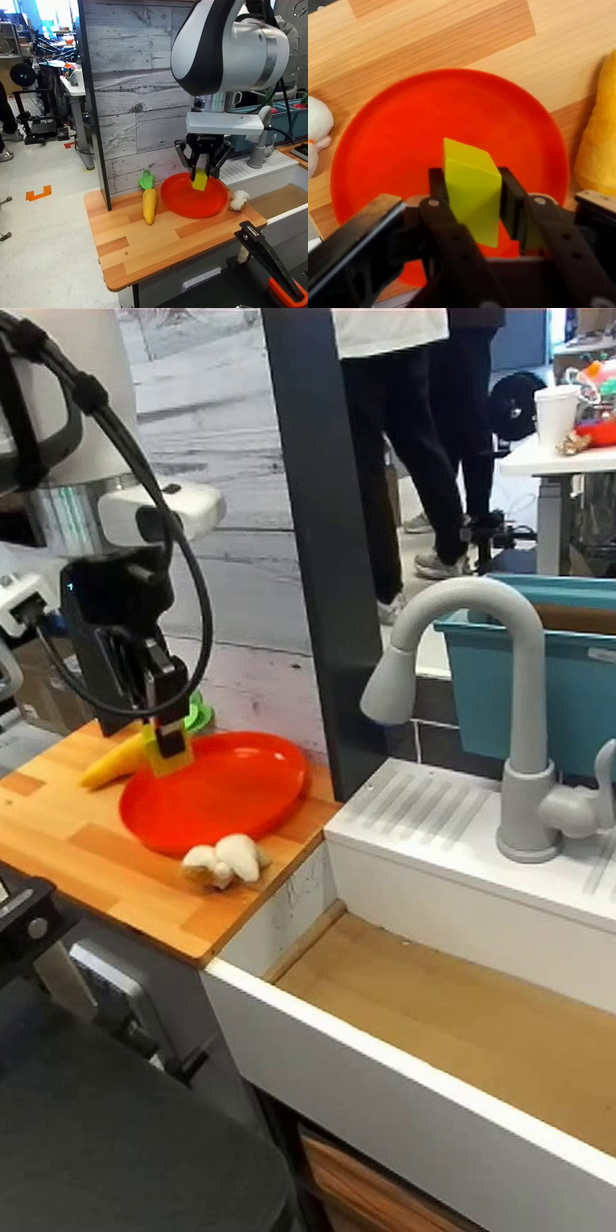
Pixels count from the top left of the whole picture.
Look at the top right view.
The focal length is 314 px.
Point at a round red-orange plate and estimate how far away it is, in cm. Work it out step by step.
Pixel: (402, 128)
Endpoints: (336, 151), (559, 131)
Apparent size = sqrt((559 - 336)^2 + (151 - 131)^2) = 224 px
Physical size: about 16.6 cm
Depth = focal length * physical size / apparent size = 314 * 16.6 / 224 = 23.3 cm
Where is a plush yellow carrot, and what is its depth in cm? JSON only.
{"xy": [609, 124], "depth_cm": 22.7}
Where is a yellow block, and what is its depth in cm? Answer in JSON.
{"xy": [472, 192], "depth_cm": 15.2}
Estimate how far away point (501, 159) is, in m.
0.256
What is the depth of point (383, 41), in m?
0.230
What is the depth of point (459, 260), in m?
0.087
